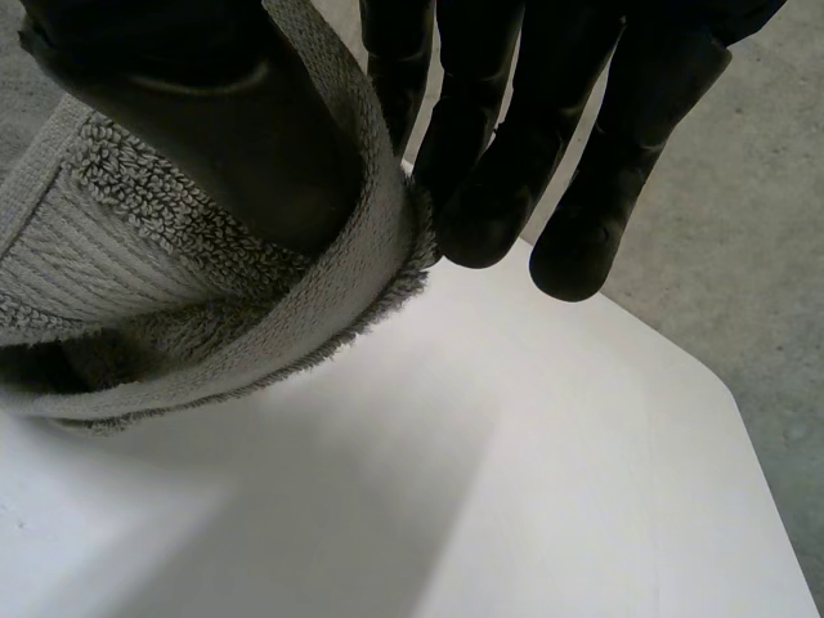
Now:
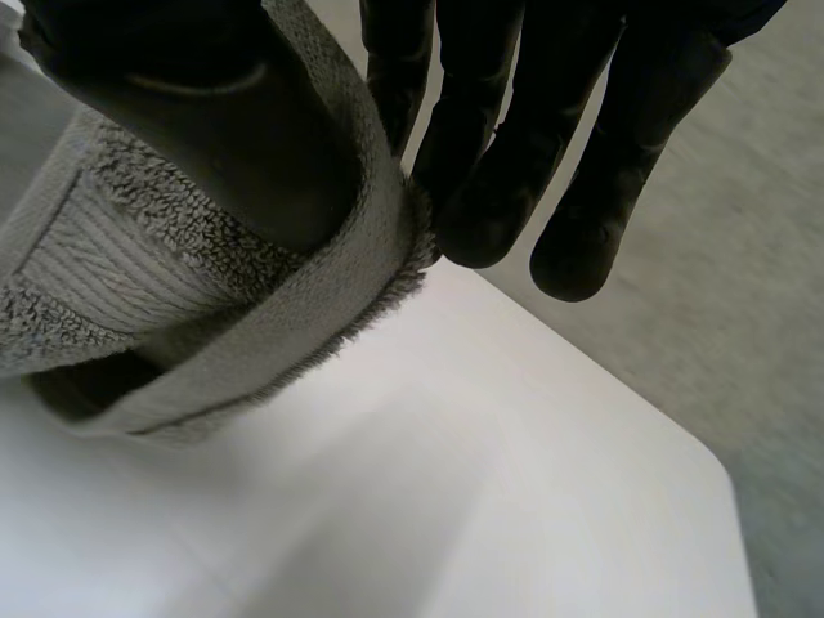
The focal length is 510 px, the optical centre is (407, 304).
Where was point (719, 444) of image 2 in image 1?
[718, 363]
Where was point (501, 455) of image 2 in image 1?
[513, 360]
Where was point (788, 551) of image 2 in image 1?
[786, 465]
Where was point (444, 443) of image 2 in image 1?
[453, 346]
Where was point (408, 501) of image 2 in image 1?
[423, 398]
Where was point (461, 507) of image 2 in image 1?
[480, 406]
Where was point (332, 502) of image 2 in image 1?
[339, 396]
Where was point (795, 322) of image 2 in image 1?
[796, 228]
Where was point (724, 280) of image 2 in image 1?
[723, 188]
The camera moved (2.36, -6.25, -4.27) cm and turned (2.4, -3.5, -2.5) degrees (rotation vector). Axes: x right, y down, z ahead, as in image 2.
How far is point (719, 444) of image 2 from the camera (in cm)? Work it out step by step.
Same point in image 1: (718, 363)
Lens distortion: small
Without the rotation = (718, 363) rotated by (-2.4, 3.5, 2.5) degrees = (761, 403)
Shift in x = 761 - 719 = 42 px
Pixels from centre = 761 - 407 = 354 px
Depth = (focal length * move right - pixels from centre * move ahead) / shift = (510 * 2.36 - 354 * (-4.27)) / 42 = (1203.6 - (-1511.58)) / 42 = 2715.18 / 42 = 64.6 cm
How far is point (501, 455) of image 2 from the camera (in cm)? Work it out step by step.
Same point in image 1: (513, 360)
Lens distortion: small
Without the rotation = (513, 360) rotated by (-2.4, 3.5, 2.5) degrees = (544, 388)
Shift in y = 388 - 455 = -67 px
Pixels from centre = 388 - 304 = 84 px
Depth = (focal length * move down - pixels from centre * move ahead) / shift = (510 * (-6.25) - 84 * (-4.27)) / (-67) = (-3187.5 - (-358.68)) / (-67) = -2828.82 / (-67) = 42.2 cm
